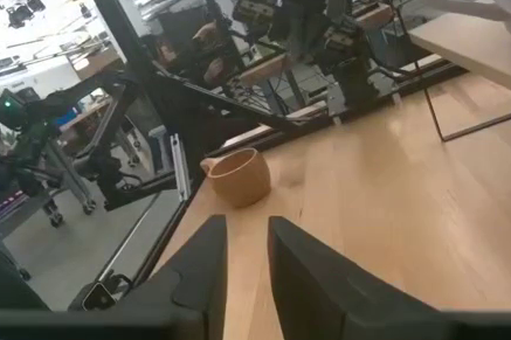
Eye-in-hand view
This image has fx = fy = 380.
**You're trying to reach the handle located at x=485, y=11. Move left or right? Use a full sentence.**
To center on the handle located at x=485, y=11, the arm must translate right.

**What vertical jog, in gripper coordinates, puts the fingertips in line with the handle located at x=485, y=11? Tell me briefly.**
It's 0.070 meters up.

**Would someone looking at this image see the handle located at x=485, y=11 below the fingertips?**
Nope.

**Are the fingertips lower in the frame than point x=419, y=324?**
Nope.

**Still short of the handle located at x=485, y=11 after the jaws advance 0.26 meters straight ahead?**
Nope

